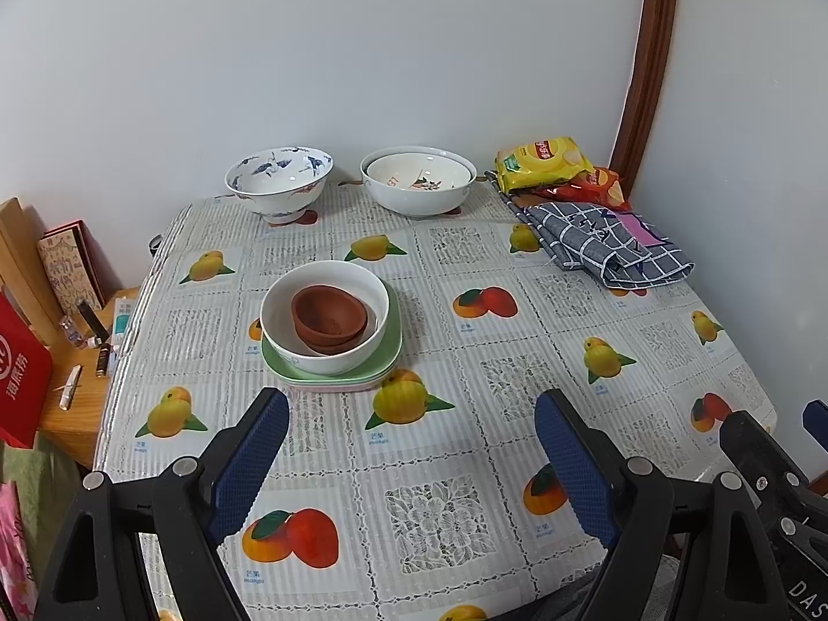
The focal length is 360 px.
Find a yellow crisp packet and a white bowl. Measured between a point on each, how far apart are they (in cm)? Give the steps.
Yellow crisp packet: at (551, 161), depth ~ 59.8 cm
White bowl: at (348, 277), depth ~ 36.7 cm
Gap across the image ~ 40.1 cm
Depth gap = 59.8 - 36.7 = 23.1 cm
Total distance = sqrt(gap across the image**2 + depth gap**2) = sqrt(40.1**2 + 23.1**2) = 46.3 cm
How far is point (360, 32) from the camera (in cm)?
48.5
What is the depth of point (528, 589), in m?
0.21
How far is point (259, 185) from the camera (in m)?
0.57
